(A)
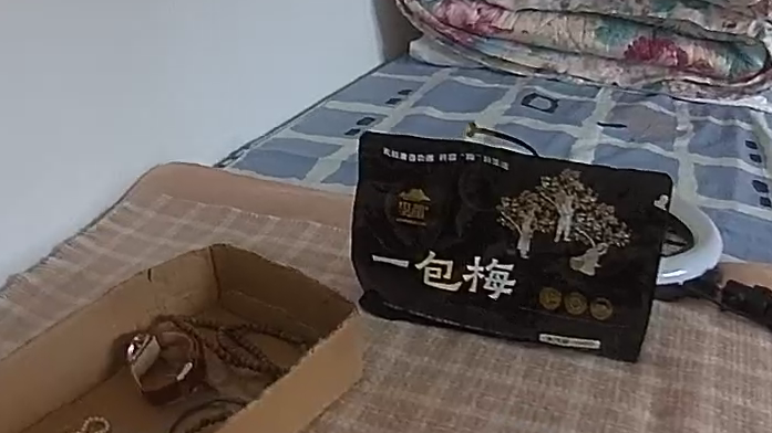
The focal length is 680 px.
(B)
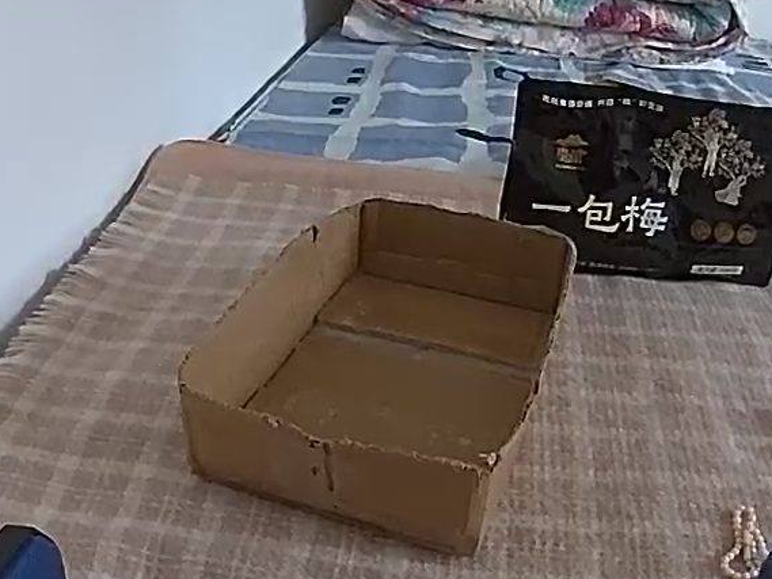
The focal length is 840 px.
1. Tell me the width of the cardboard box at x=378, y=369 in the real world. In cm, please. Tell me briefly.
Probably around 18.9 cm.
